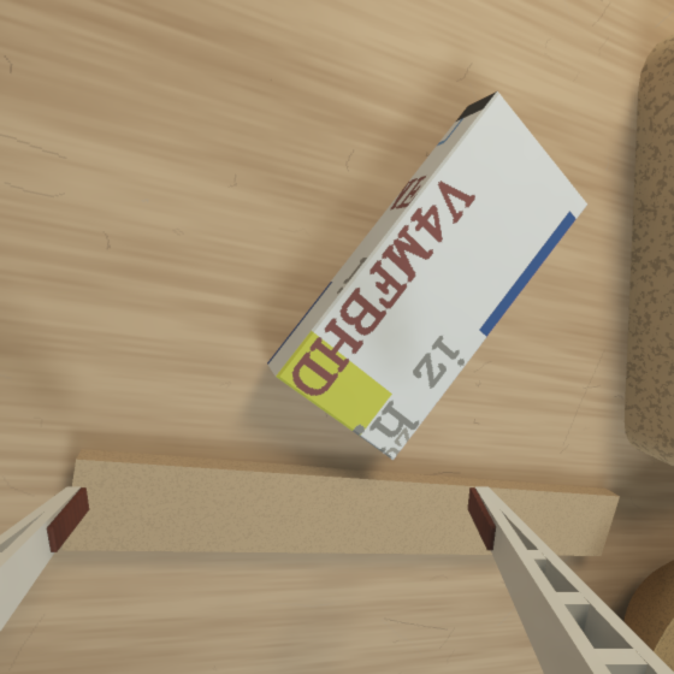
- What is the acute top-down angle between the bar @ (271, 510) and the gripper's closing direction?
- 12 deg
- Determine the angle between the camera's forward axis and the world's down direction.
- 21 deg
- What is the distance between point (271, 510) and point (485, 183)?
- 12.7 centimeters
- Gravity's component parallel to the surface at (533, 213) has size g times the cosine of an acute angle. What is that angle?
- 90 deg
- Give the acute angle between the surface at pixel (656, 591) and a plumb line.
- 44 deg
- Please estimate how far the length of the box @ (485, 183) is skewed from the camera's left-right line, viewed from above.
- 50 deg
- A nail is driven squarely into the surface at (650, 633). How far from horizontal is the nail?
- 27 deg
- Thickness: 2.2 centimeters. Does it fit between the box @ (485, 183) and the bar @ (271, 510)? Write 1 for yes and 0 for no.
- 0
